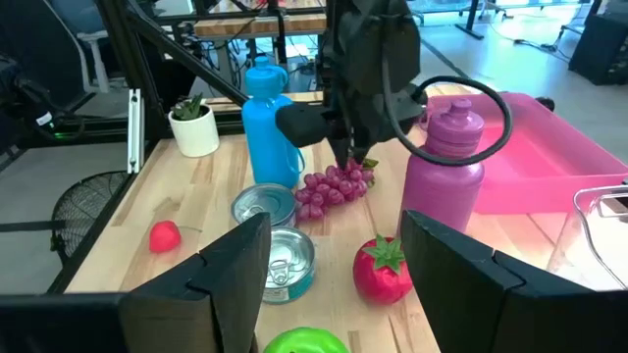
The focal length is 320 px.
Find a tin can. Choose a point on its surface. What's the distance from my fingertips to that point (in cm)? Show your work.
Where the fingertips would meet: pixel (343, 228), depth: about 10.9 cm
Tin can: pixel (292, 260), depth: about 35.3 cm
Ahead = object depth - fingertip depth = 35.3 - 10.9 = 24.4 cm
Right of the fingertips: about -3.2 cm
Down from the fingertips: about 7.7 cm
Straight-line distance = sqrt(ahead^2 + right^2 + down^2) = sqrt(24.4^2 + (-3.2)^2 + 7.7^2) = 25.8 cm
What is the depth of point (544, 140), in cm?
54.0
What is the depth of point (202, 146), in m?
0.573
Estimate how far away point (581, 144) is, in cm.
46.5
